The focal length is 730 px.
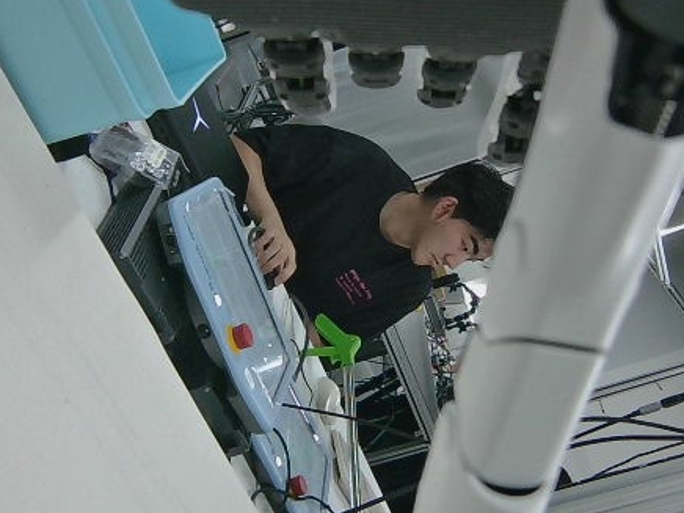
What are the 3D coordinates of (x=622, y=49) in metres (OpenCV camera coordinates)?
(0.028, -0.020, 0.070)

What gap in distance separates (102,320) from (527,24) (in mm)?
592

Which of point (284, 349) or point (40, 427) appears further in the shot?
point (284, 349)

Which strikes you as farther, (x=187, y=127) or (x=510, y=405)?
(x=187, y=127)

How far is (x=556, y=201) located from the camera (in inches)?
3.10

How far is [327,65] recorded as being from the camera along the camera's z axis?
0.162 meters

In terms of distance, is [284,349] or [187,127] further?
[187,127]

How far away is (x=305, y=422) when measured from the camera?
47.84 inches

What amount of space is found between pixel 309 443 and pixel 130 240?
1.895ft

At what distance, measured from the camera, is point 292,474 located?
1.078 meters

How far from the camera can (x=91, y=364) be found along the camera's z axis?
593mm

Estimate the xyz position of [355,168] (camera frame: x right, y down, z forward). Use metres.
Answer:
(0.031, -0.201, 1.652)

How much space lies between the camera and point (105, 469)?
0.571 meters

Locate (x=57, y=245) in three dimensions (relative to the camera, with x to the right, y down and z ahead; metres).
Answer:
(-0.229, -0.009, 0.595)

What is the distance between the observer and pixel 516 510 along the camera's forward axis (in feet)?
0.315

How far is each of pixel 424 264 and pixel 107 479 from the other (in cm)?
113.9

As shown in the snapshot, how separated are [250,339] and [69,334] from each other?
0.295 metres

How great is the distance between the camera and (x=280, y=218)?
1.549 m

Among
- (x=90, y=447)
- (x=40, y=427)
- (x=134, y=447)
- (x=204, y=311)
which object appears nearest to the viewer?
(x=40, y=427)

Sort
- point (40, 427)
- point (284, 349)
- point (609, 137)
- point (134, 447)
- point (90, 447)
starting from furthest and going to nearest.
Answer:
point (284, 349)
point (134, 447)
point (90, 447)
point (40, 427)
point (609, 137)

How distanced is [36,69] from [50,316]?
203 mm

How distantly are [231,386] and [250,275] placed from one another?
18.9cm

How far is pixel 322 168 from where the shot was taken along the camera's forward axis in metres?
1.638
